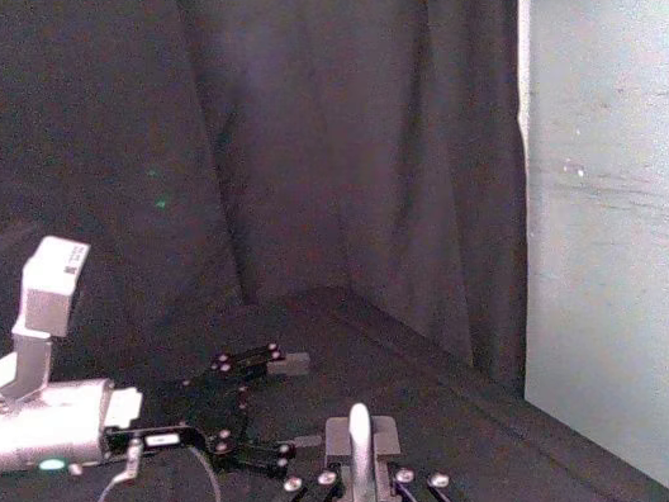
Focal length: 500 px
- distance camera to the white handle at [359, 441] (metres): 0.15
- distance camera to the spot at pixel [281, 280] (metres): 0.84
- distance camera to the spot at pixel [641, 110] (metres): 0.63
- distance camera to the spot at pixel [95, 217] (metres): 0.70
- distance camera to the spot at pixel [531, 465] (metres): 0.44
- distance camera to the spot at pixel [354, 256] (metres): 0.86
